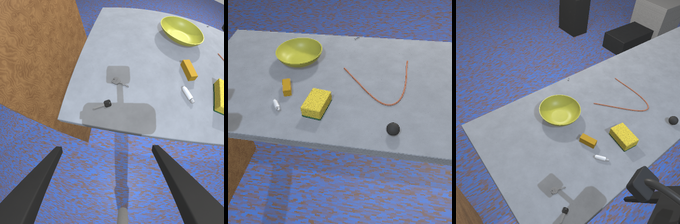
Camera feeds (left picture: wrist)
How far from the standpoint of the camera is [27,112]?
1.274ft

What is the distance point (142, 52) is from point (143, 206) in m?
1.242

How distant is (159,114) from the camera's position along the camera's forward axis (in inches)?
12.96

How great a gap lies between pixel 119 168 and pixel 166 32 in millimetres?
1095

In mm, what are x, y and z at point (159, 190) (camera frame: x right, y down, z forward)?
(451, 731, 1015)

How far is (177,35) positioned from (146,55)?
192 millimetres

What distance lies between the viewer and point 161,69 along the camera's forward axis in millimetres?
372

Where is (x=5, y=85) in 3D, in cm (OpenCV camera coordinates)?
(-29.6, -7.4, 27.7)

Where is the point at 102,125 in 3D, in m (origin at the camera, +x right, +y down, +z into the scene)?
(-0.023, 0.034, 0.332)

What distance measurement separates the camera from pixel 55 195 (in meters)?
1.059

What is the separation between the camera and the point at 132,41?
1.371 feet

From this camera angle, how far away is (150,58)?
389 mm

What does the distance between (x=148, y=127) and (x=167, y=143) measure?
976 mm

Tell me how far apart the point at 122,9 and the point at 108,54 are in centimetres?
33.7

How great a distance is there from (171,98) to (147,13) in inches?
17.67

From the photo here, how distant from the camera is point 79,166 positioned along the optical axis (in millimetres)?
1149

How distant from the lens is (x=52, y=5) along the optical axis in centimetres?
35.9

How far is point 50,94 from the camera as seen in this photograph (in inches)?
20.26
